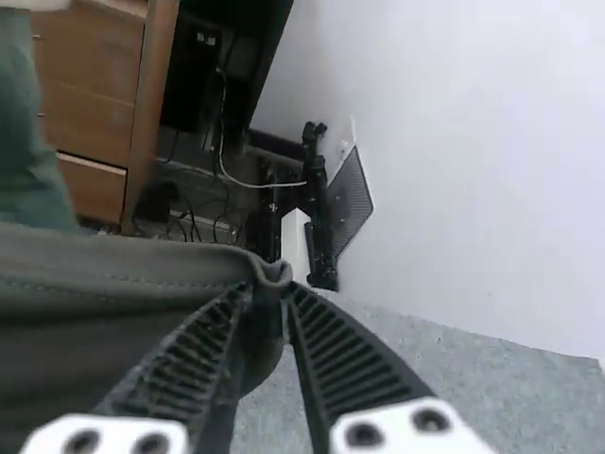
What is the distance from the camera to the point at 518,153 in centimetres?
60.4

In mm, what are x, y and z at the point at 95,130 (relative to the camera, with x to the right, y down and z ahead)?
(-483, -218, 1028)

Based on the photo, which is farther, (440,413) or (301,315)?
(301,315)

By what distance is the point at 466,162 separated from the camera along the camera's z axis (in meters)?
0.706

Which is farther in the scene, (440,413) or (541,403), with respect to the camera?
(541,403)

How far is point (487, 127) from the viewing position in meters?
0.679

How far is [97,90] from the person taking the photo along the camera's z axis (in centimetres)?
96.7

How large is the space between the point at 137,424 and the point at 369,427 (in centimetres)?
4.0

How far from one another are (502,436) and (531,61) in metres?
0.519

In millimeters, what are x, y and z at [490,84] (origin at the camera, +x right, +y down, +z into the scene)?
(312, -222, 699)

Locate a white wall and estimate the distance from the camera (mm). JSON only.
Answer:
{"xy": [454, 142], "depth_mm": 749}

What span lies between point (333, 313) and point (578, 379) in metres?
0.423

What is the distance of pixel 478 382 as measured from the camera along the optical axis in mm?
368

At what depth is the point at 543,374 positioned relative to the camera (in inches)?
15.86

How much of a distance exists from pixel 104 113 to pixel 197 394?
1058 millimetres

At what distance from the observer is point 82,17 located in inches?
33.69

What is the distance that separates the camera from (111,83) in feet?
3.164

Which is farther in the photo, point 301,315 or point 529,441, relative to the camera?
point 529,441
